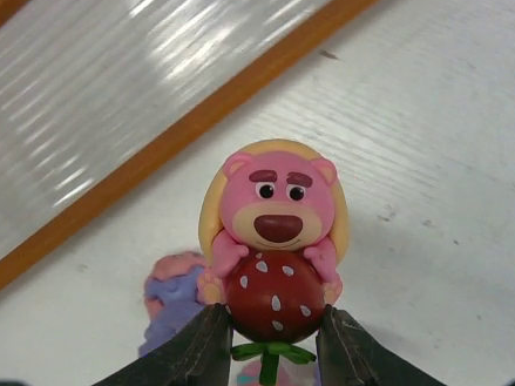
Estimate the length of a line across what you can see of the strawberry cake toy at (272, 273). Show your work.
Physical span: about 7.8 cm
Edges: (271, 385), (275, 140)
Span in pixels = sqrt((275 - 271)^2 + (385 - 140)^2) = 245 px
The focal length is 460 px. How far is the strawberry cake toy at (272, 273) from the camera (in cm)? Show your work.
Distance = focal length * physical span / span in pixels = 460 * 7.8 / 245 = 14.6 cm
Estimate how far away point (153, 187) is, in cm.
32.8
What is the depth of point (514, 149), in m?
0.290
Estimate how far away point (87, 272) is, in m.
0.342
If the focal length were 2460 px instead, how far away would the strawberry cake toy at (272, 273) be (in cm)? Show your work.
Distance = focal length * physical span / span in pixels = 2460 * 7.8 / 245 = 78.3 cm
